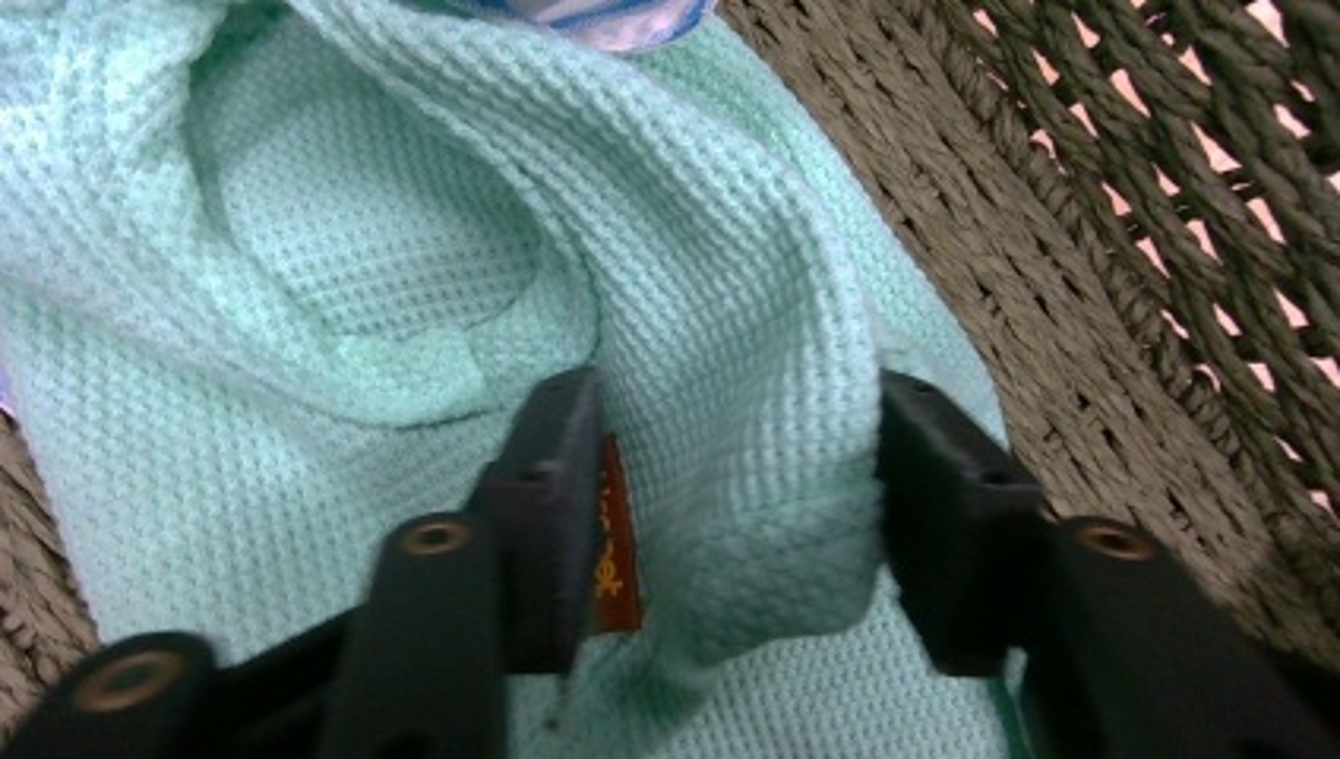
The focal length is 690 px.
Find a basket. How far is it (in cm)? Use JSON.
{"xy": [1085, 140], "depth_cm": 11.9}
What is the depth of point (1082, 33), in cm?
10.7
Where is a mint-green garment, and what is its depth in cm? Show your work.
Position in the image: (371, 207)
Endpoints: (14, 377), (984, 377)
Span in pixels = 984 − 14 = 970 px
Physical span ≈ 14.1 cm
Distance = focal length × physical span ÷ span in pixels = 690 × 14.1 ÷ 970 = 10.0 cm
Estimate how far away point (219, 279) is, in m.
0.09
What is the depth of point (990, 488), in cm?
6.6
